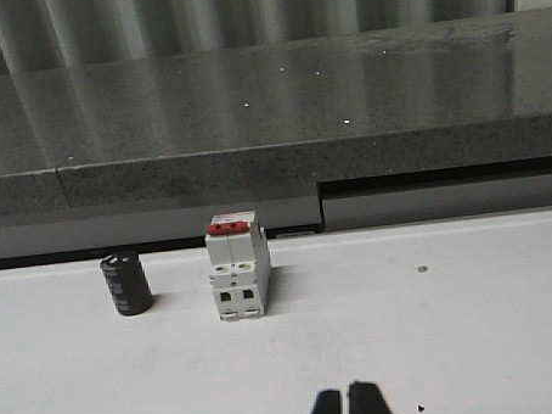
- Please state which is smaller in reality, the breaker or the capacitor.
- the capacitor
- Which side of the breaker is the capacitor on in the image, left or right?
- left
